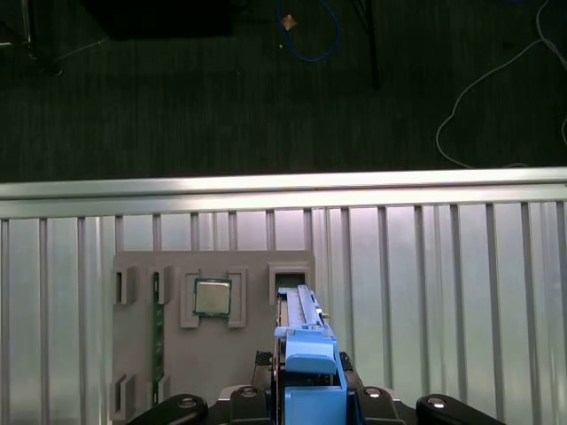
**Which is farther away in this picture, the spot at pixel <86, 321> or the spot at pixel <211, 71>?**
The spot at pixel <211, 71>.

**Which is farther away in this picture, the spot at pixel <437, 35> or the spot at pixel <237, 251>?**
The spot at pixel <437, 35>.

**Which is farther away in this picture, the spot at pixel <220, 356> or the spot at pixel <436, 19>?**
The spot at pixel <436, 19>.

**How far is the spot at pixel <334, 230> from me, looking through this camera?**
Around 37.2 cm.

